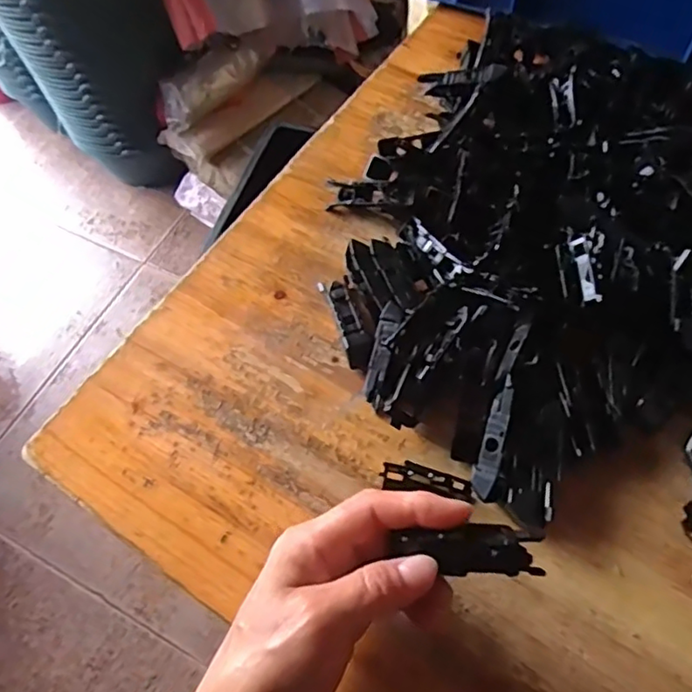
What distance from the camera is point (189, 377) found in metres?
0.370

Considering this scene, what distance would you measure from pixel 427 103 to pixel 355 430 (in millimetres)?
281

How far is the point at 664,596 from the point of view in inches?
11.74

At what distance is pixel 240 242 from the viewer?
427 millimetres

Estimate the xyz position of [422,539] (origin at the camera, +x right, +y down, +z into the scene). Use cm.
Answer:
(3.4, 8.5, 25.9)

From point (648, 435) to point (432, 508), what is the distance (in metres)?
0.152

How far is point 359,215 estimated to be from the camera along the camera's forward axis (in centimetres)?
42.4

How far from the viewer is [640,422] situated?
1.082 feet

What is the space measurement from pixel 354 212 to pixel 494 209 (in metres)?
0.100

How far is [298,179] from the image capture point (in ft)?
1.447

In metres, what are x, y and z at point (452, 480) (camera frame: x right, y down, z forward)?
(0.058, 0.074, 0.324)

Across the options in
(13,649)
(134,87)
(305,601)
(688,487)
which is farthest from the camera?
(134,87)

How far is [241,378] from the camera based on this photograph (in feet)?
1.202

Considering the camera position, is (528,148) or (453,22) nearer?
(528,148)

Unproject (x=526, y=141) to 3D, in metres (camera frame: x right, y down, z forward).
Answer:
(0.124, -0.141, 0.407)

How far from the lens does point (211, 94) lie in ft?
4.079

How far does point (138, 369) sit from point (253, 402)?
0.257 ft

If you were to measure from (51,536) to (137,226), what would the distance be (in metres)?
0.730

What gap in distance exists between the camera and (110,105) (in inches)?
50.99

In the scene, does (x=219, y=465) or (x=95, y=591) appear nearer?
(x=219, y=465)

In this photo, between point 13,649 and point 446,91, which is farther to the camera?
point 13,649

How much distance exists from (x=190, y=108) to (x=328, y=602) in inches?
47.19

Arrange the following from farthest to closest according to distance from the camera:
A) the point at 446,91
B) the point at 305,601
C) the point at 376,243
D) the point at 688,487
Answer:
the point at 446,91
the point at 376,243
the point at 688,487
the point at 305,601
